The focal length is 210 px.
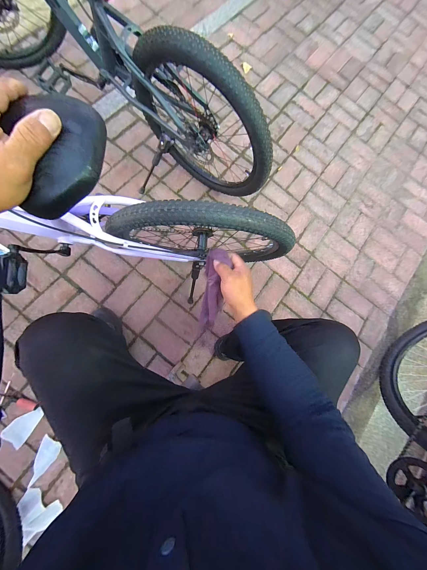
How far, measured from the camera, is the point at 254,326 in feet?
1.339

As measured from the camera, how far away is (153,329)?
858mm

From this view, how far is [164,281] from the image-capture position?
90.1cm

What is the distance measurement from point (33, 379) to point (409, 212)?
1.668 meters

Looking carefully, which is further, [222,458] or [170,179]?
[170,179]

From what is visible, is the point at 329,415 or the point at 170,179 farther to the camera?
the point at 170,179

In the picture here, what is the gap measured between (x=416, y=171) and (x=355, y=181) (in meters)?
0.369

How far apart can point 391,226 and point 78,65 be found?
178.8 cm

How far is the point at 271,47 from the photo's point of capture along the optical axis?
46.86 inches

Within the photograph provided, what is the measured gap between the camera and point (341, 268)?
1033 millimetres

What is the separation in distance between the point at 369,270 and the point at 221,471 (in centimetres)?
114.5

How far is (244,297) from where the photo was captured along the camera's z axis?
0.413 metres

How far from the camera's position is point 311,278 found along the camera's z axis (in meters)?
1.006

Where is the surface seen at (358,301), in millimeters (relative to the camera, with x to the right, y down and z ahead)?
(707, 78, 1016)

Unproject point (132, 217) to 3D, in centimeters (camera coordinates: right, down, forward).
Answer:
(-16.5, -13.7, 42.6)

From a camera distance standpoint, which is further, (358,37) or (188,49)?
(358,37)

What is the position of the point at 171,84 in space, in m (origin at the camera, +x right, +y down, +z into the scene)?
(-0.132, -0.634, 0.659)

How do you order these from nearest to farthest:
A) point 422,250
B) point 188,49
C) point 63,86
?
point 188,49, point 63,86, point 422,250

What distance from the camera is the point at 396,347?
0.962 meters

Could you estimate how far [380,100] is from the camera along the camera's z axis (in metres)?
1.216

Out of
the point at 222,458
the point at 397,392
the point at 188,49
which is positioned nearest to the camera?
the point at 222,458

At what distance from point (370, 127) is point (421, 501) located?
5.401 feet

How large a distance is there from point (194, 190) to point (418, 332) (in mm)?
1211
